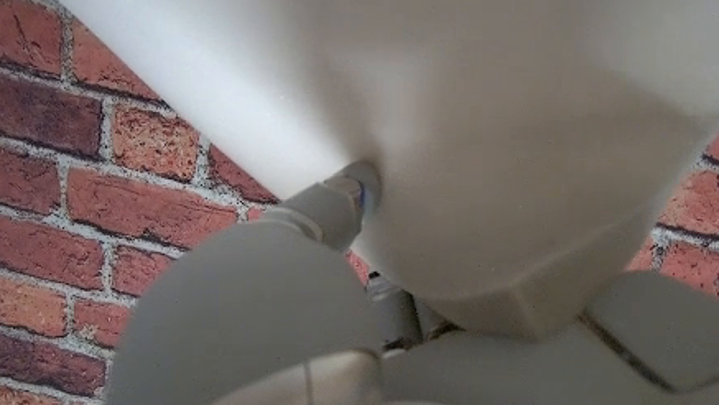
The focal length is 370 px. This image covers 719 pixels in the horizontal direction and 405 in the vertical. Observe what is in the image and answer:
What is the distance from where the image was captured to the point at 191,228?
1.358 ft

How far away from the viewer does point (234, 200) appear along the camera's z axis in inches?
15.85

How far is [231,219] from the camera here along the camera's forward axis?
0.406 m

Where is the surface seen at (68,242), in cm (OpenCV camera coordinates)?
(-31.8, 4.4, 43.5)

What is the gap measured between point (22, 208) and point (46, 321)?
0.124m

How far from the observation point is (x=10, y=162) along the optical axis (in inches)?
16.87

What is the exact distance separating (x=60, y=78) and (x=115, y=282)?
0.651 feet

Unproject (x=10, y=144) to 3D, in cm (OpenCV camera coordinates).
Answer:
(-35.9, -5.2, 42.7)

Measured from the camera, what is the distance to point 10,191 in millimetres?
434

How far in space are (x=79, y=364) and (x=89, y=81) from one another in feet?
0.994

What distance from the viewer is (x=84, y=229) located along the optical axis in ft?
1.412

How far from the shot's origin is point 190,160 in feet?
1.321

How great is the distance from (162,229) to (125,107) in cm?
11.7

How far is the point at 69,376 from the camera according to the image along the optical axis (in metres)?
0.466

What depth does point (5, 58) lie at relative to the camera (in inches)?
16.21

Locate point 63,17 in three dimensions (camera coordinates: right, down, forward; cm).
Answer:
(-28.0, -16.0, 40.0)
